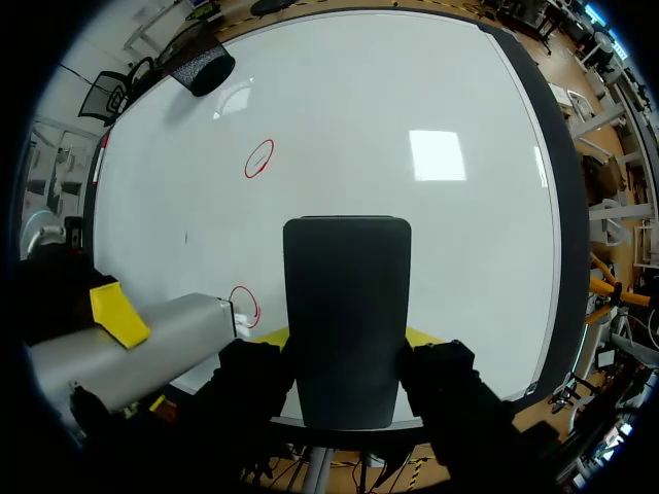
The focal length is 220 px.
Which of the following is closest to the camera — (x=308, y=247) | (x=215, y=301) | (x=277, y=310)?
(x=308, y=247)

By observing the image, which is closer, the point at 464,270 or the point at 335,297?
the point at 335,297

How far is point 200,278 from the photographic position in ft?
0.693

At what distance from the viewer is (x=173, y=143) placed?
21.4cm

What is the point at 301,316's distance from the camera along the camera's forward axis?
0.085 metres

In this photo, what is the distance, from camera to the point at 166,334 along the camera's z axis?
9.3cm

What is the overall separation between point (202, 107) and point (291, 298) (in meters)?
0.304

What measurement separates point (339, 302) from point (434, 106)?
0.709 feet

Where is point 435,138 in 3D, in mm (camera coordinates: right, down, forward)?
(90, -106, 179)

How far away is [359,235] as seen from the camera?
0.082 meters

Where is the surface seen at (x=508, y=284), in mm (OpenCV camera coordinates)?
(171, 38, 174)

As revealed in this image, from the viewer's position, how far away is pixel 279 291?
20.0cm

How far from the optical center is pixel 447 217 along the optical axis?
0.180m

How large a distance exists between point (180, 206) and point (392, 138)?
0.843ft

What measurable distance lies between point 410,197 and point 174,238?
27.8 centimetres

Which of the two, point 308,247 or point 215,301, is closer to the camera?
point 308,247

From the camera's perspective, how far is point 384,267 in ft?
0.272
